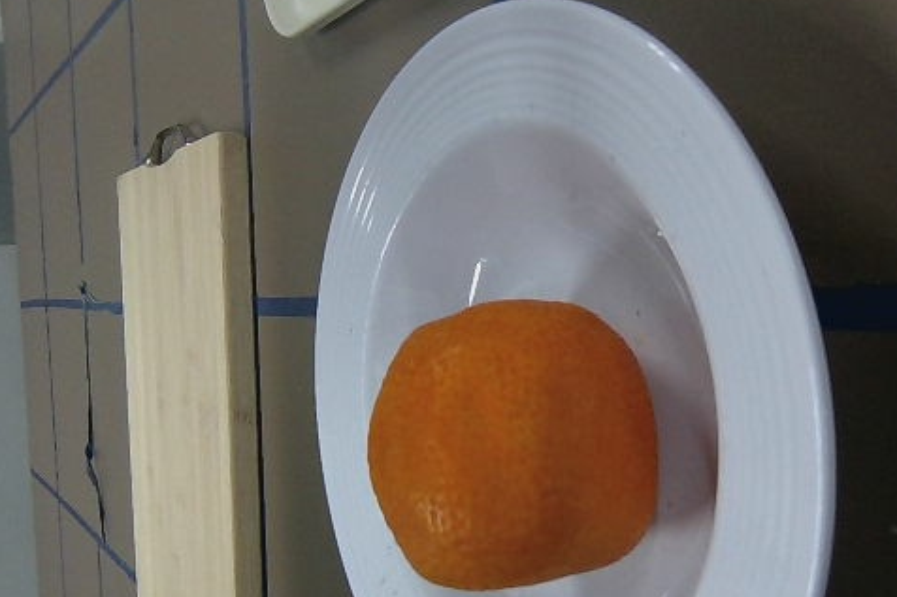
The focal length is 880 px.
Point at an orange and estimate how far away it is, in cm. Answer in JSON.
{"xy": [515, 452], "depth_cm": 18.9}
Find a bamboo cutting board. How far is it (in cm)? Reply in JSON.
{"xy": [183, 208], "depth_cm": 52.0}
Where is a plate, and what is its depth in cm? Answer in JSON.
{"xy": [543, 155], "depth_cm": 23.4}
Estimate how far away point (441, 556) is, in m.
0.198
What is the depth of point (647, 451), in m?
0.212
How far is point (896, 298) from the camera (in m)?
0.179
